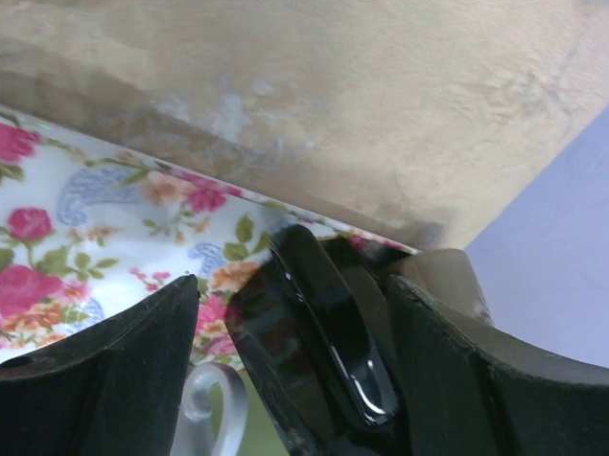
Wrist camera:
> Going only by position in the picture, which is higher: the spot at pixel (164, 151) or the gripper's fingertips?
the spot at pixel (164, 151)
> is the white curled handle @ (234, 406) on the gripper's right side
no
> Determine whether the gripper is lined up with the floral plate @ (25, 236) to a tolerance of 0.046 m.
no
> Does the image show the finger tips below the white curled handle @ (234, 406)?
no
